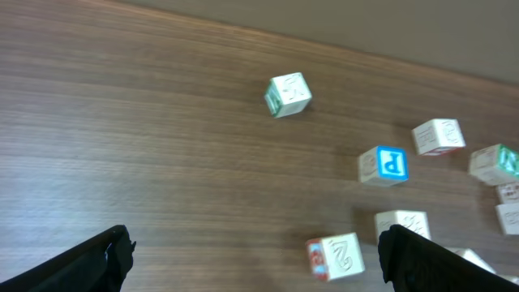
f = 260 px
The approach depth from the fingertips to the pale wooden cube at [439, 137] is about 168 mm.
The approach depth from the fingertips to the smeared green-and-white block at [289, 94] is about 169 mm.
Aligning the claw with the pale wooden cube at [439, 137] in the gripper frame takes 179 mm right and 34 mm down.
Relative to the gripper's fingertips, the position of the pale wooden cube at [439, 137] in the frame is higher.
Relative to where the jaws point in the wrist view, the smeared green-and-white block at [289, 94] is 9 mm up.
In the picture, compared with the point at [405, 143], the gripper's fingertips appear lower.
